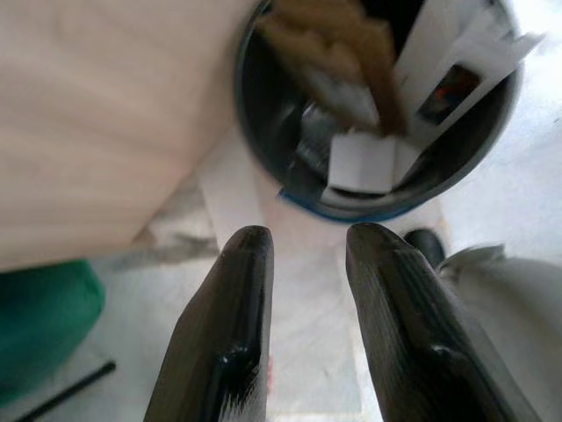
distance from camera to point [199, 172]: 69.5 cm
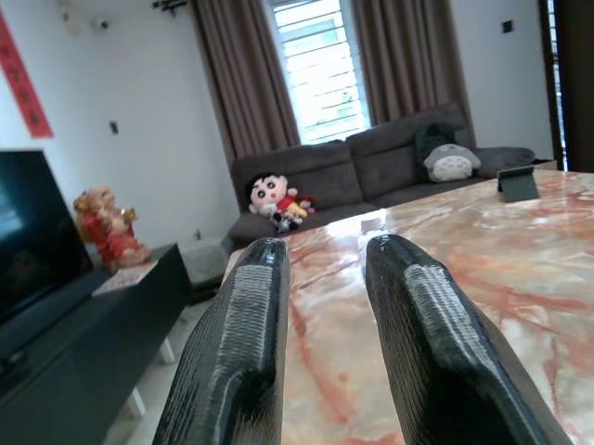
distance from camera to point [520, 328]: 39.7 cm
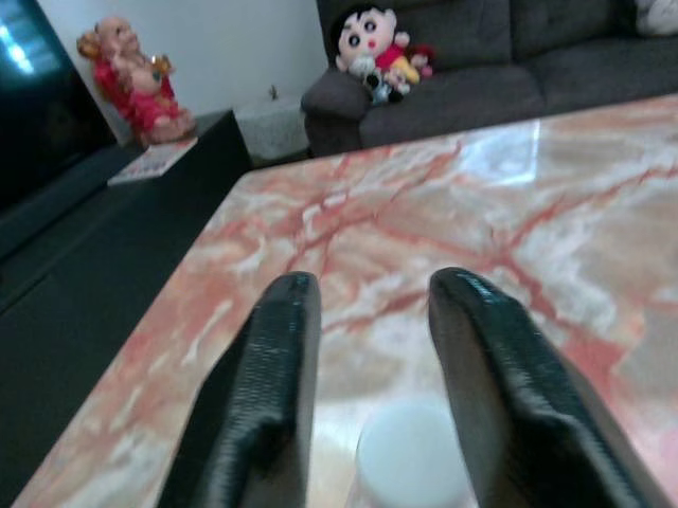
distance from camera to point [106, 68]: 145.0 cm
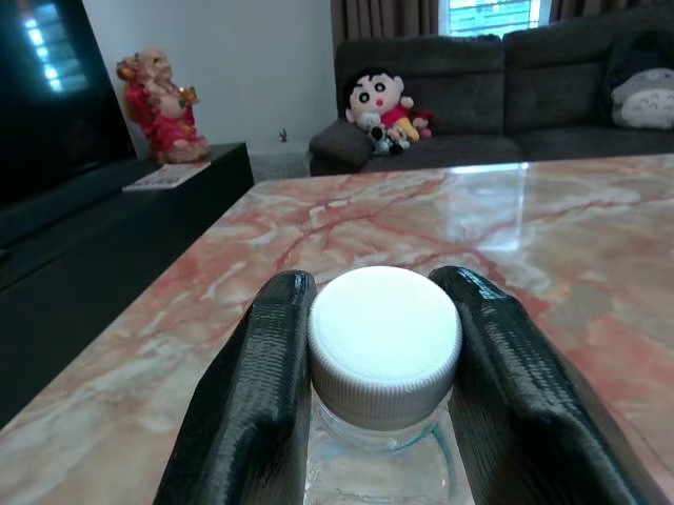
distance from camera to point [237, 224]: 59.5 cm
